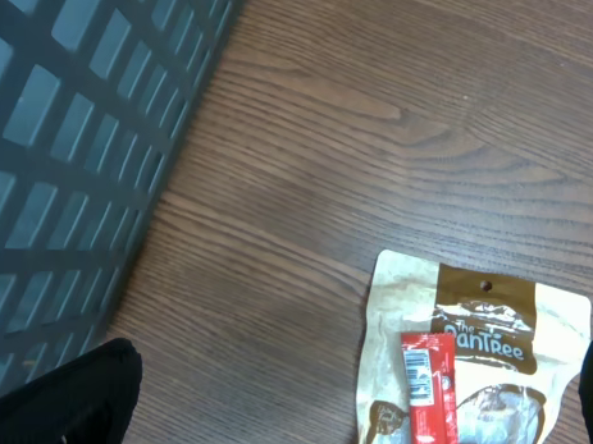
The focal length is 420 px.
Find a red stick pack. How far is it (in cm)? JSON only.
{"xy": [427, 347], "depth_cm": 26.1}
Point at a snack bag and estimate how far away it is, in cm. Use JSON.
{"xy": [519, 323], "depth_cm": 27.7}
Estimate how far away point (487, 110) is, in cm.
31.3
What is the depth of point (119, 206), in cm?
23.2
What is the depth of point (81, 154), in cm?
17.8
